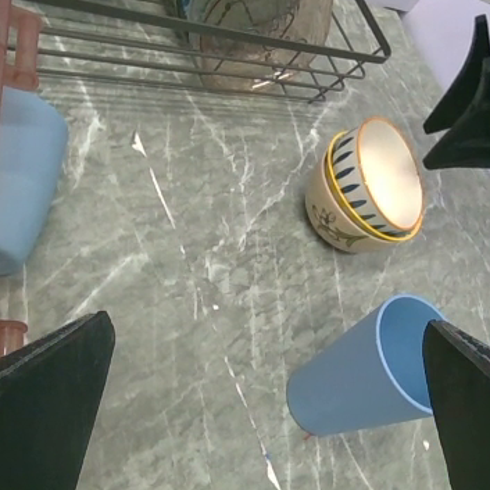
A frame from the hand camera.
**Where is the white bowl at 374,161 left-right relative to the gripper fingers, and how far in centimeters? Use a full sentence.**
Relative to the jaws, the side-to-side position of the white bowl at 374,161 is 8.2 cm right.

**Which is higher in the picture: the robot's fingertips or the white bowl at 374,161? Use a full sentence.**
In the picture, the white bowl at 374,161 appears higher than the robot's fingertips.

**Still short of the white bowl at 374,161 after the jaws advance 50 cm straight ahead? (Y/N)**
N

